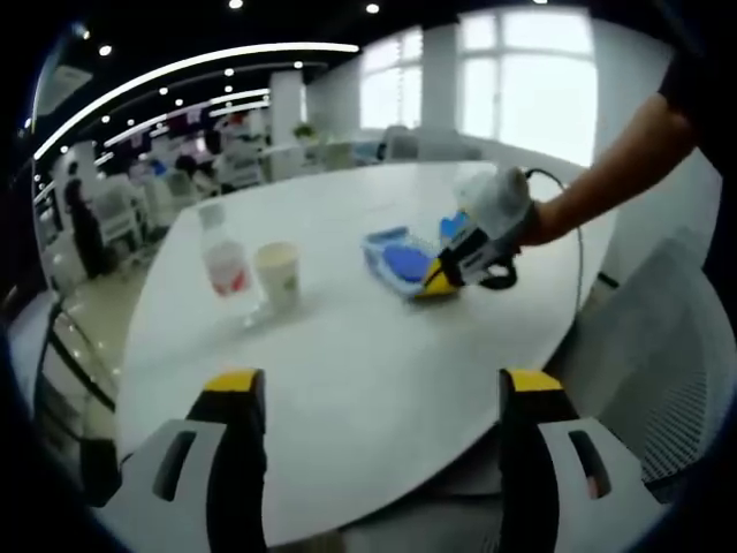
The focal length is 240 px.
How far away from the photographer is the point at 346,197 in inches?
30.96

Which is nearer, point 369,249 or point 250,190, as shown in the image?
point 369,249

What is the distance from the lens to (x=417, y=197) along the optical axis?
30.98 inches

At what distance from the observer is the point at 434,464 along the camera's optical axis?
6.50 inches

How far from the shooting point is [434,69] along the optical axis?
2402 mm

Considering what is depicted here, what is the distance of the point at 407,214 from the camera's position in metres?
0.649

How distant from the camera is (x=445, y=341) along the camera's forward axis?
11.50 inches

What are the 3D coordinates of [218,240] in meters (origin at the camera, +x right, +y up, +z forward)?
(-0.187, 0.036, 0.241)

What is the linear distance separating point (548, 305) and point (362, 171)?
109.2 cm

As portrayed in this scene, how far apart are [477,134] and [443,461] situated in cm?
308.6

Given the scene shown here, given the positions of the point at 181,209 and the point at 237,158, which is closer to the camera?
the point at 181,209

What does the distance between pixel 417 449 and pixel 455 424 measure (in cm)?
4.6

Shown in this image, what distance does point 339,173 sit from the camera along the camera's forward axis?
1151 millimetres

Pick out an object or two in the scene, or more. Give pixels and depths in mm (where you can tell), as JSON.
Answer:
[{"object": "coiled black cable", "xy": [503, 273]}, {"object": "cup", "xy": [278, 274], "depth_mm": 299}, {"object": "pack", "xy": [397, 254], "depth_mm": 447}, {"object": "bottle", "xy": [225, 263], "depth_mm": 248}]

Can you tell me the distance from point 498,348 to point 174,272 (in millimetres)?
640

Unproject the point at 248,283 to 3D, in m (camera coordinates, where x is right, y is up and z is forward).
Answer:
(-0.166, -0.017, 0.280)

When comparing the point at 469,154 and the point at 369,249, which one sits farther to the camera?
the point at 469,154

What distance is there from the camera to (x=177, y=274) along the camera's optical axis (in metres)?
0.410
